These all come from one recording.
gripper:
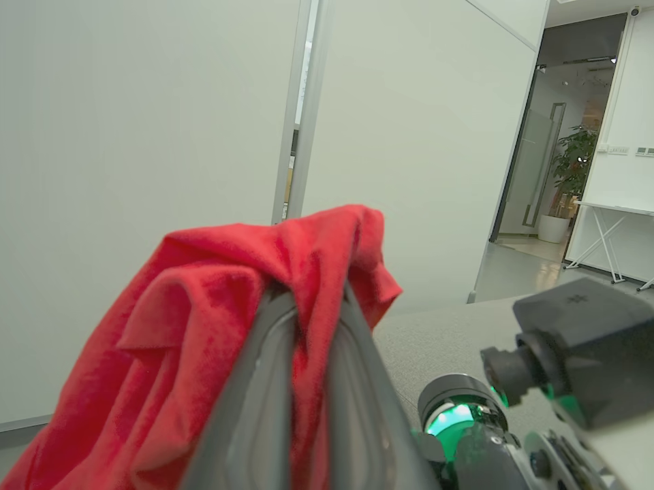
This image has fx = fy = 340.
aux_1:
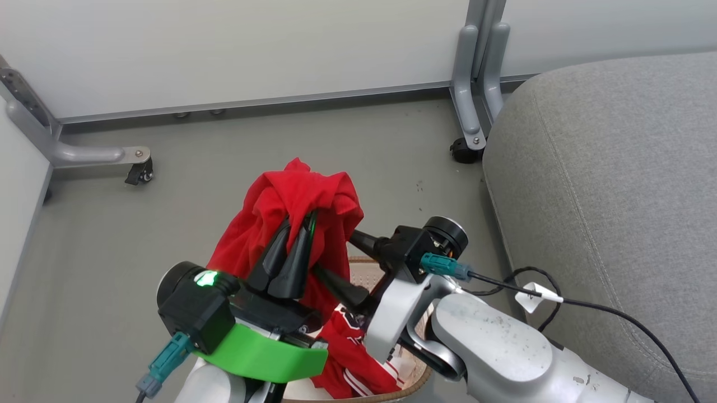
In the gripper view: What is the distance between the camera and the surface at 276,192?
About 813 millimetres.
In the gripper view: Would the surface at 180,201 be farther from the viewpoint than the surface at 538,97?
Nope.
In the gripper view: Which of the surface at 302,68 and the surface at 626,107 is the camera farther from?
The surface at 626,107.
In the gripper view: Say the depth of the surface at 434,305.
About 1345 millimetres.
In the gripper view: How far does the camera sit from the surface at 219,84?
About 662 millimetres.
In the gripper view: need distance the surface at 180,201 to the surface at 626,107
About 3890 millimetres.
